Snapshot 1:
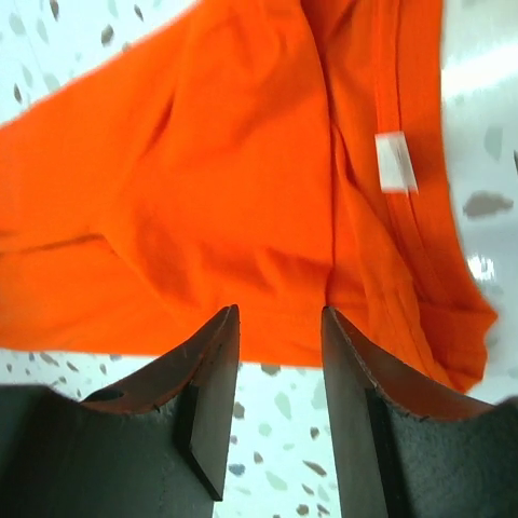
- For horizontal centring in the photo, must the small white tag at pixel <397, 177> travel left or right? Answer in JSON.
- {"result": "left"}
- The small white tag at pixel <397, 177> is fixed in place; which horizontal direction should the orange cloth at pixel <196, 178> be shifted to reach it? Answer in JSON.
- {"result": "right"}
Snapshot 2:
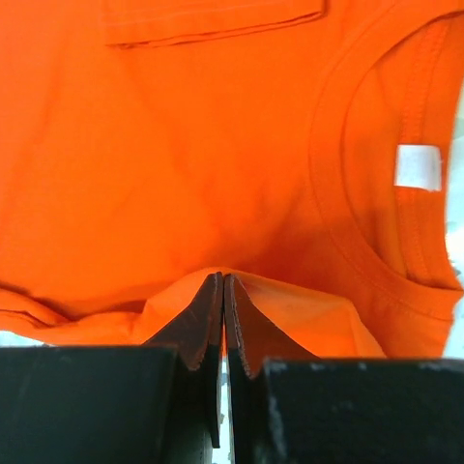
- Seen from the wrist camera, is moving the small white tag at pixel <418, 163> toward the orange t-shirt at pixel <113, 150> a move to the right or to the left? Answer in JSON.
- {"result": "left"}
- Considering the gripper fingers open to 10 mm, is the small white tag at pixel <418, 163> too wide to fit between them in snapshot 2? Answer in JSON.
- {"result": true}
